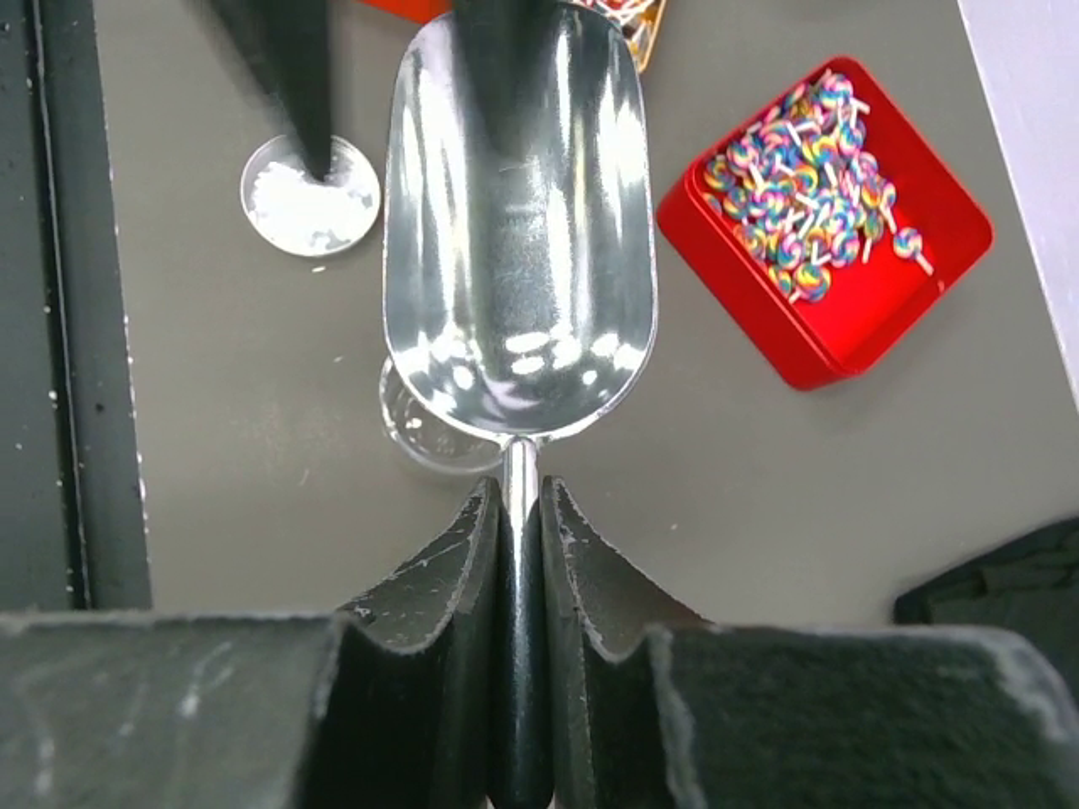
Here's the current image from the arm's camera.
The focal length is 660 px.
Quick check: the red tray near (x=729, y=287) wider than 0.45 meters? No.
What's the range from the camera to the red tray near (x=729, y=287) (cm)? 47.0 centimeters.
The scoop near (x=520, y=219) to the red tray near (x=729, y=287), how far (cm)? 36.8 centimeters.
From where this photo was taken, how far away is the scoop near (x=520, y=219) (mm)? 133 millimeters.
